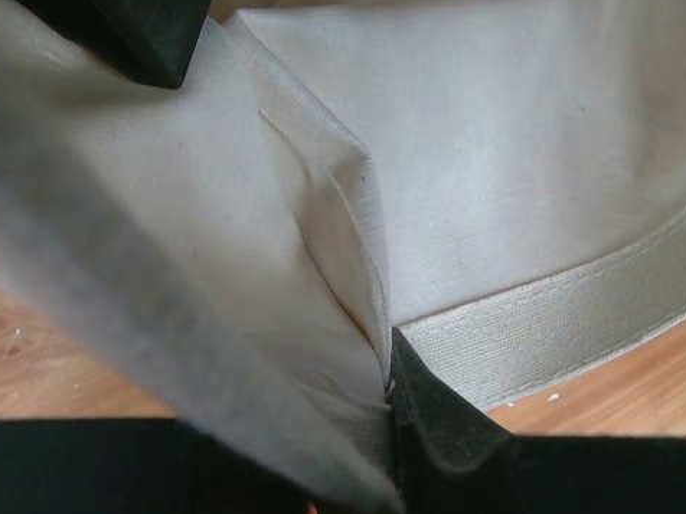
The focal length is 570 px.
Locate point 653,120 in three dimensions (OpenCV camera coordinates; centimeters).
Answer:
(10.3, -4.5, 18.3)

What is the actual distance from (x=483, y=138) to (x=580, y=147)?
0.03m

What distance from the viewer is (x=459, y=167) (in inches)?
6.84

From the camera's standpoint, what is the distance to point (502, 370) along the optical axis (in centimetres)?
15.7

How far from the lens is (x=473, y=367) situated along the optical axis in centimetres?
15.8

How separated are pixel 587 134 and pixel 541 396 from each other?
0.492 feet

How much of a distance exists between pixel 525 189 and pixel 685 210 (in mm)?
47

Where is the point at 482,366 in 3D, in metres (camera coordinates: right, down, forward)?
(0.039, 0.031, 0.158)

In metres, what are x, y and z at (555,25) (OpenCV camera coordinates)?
(0.072, -0.078, 0.187)

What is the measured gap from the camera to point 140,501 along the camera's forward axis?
0.100 ft

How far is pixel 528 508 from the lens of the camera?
0.100 feet

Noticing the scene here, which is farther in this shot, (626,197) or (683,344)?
(683,344)

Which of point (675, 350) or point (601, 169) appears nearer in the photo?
point (601, 169)

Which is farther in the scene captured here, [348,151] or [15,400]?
[15,400]

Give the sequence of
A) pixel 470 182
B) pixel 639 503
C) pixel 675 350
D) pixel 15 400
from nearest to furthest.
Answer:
pixel 639 503
pixel 470 182
pixel 15 400
pixel 675 350

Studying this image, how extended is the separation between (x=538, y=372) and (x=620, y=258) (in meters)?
0.04

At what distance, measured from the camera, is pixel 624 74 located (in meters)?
0.19

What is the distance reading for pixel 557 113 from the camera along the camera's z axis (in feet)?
0.60

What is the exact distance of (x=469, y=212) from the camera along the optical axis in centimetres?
17.2

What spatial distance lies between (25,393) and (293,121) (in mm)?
146

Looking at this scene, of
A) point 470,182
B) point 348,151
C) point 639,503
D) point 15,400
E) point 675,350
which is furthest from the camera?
point 675,350

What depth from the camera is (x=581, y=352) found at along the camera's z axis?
0.513 feet
